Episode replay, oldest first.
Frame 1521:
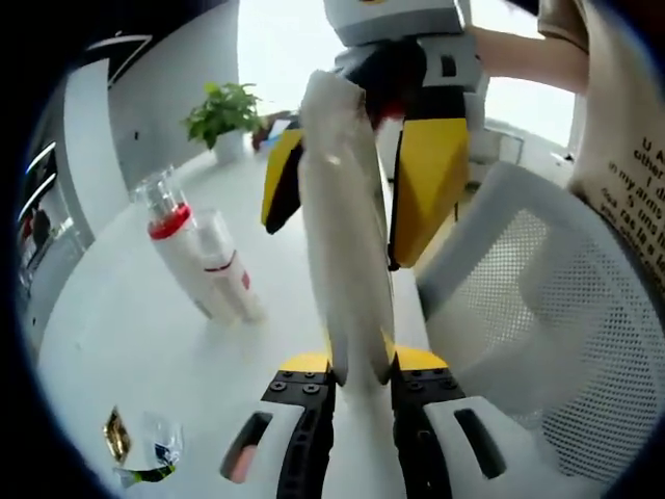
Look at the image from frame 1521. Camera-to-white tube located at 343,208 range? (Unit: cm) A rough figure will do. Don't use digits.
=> Six centimetres
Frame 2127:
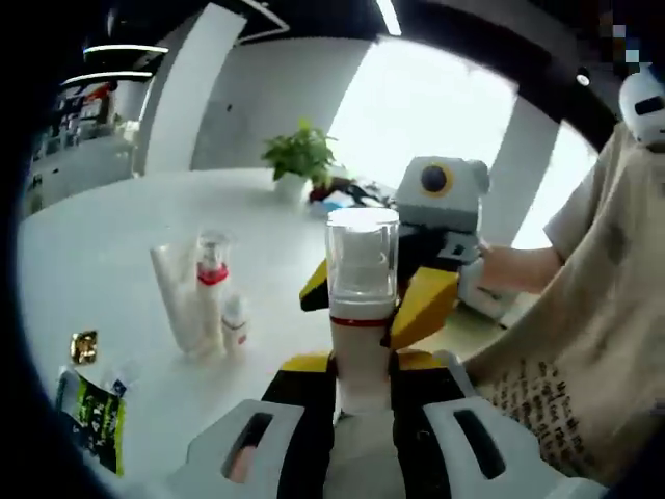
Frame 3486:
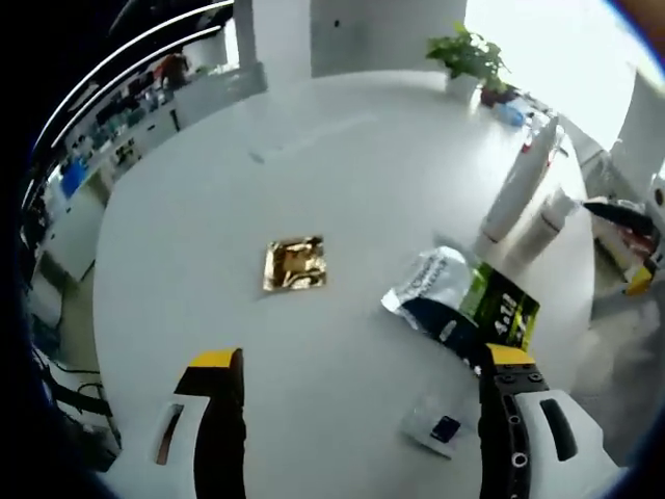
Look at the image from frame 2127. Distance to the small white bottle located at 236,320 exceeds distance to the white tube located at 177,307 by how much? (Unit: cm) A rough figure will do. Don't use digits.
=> Five centimetres
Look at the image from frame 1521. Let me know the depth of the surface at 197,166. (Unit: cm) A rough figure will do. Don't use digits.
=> Eighty-one centimetres
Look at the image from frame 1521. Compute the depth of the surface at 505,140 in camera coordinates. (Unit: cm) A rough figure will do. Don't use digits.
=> One hundred sixty-four centimetres
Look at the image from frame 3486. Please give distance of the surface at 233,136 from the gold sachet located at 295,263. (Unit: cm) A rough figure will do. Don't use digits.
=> Forty-two centimetres
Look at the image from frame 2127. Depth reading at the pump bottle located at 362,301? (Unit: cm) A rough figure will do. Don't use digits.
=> Eight centimetres
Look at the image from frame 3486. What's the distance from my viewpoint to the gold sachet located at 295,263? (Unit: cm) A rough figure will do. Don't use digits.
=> Twenty-two centimetres
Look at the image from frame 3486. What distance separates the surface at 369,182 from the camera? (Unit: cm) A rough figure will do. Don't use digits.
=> Thirty centimetres
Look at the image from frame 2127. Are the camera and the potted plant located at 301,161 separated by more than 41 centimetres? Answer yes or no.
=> Yes
